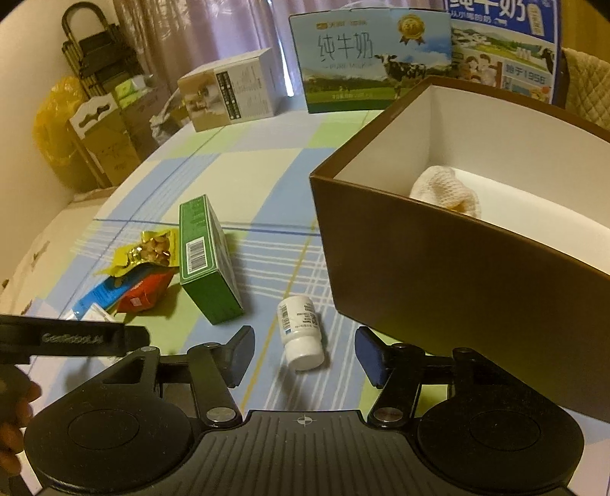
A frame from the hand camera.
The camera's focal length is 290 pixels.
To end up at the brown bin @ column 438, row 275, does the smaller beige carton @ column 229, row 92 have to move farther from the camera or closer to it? closer
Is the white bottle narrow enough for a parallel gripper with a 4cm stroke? yes
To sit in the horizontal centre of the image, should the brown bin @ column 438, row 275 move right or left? left
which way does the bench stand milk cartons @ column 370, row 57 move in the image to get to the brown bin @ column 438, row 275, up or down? down
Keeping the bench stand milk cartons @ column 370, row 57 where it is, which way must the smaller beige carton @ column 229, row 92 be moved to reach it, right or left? right
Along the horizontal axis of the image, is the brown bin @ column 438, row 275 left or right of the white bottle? right
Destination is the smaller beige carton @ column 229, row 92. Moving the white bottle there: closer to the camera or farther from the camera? farther
